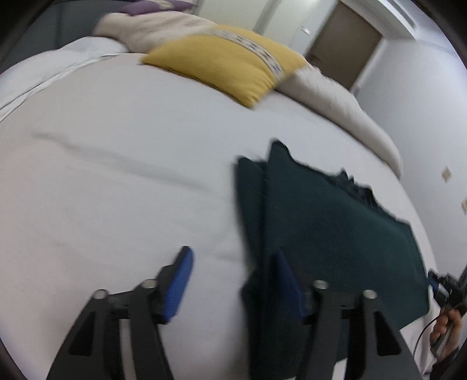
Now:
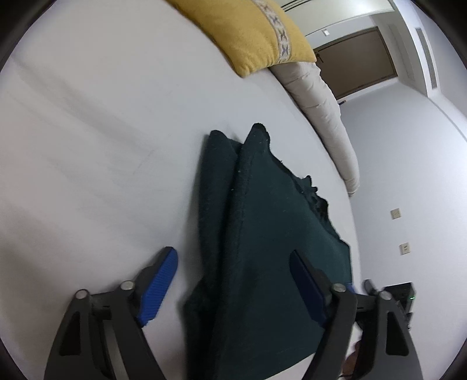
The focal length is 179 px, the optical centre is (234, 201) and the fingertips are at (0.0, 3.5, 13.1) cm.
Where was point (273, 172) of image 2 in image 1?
[300, 175]
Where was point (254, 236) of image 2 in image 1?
[291, 226]
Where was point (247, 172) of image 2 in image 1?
[274, 181]
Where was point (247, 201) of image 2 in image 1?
[278, 200]
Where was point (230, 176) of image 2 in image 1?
[260, 189]
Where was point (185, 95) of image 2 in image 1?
[207, 139]
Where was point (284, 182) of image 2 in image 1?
[314, 181]
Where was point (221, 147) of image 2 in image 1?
[248, 169]
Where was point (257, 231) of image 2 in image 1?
[293, 221]
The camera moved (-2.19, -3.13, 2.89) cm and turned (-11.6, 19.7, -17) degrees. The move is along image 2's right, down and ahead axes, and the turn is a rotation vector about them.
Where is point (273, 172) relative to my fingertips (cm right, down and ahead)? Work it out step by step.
Same point in image 1: (300, 175)
Lens distortion: too large to triangulate
Estimated depth: about 18.9 cm
Right of the camera: about 4.3 cm
Down from the camera: about -3.1 cm
From the fingertips = (right, down, depth) - fingertips = (4.3, -3.1, 18.9) - (0.0, 3.5, 13.1) = (4.3, -6.6, 5.8) cm
Between the fingers? no
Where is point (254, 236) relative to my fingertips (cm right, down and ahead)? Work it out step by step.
Same point in image 1: (291, 226)
Lens distortion: small
Without the rotation = (291, 226) rotated by (11.6, -19.7, 17) degrees = (224, 195)
Shift in y = 195 - 236 = -41 px
Pixels from centre = 195 - 201 = -6 px
Depth = (focal length * move down - pixels from centre * move ahead) / shift = (179 * (-3.13) - (-6) * 2.89) / (-41) = (-560.27 - (-17.34)) / (-41) = -542.93 / (-41) = 13.2 cm
Right of the camera = (x - centre x) * depth / focal length = (254 - 234) * 13.2 / 179 = 1.5 cm
Down from the camera = (y - centre y) * depth / focal length = (236 - 201) * 13.2 / 179 = 2.6 cm
From the fingertips = (right, down, depth) - fingertips = (1.5, 2.6, 13.2) - (0.0, 3.5, 13.1) = (1.5, -0.9, 0.1) cm
Between the fingers? yes
